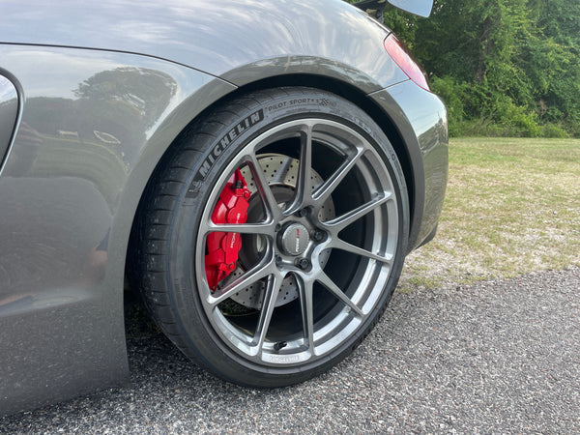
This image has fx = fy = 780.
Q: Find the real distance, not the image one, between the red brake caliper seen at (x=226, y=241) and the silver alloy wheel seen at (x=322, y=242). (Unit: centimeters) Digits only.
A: 21.1
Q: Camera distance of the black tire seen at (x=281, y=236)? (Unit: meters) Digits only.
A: 1.566
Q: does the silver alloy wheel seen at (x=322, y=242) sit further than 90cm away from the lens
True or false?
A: True.
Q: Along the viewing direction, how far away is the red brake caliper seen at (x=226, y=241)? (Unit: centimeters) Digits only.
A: 156.8
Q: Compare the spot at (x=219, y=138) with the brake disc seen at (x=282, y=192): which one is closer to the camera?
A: spot at (x=219, y=138)
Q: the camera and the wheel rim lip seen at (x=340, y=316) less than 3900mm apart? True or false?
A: True.
